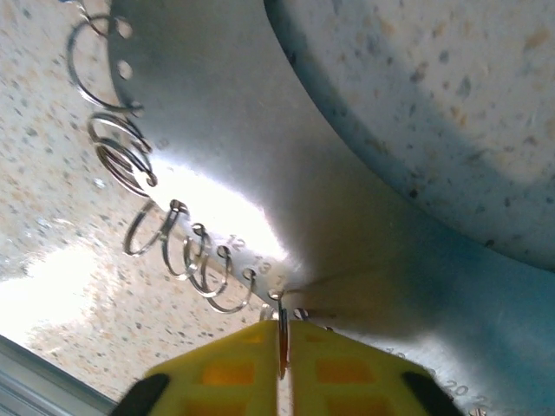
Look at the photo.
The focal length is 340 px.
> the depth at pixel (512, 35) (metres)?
0.064
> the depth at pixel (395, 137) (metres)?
0.079
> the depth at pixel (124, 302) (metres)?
0.139
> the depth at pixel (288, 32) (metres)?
0.077
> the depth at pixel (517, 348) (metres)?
0.086
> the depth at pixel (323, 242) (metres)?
0.089
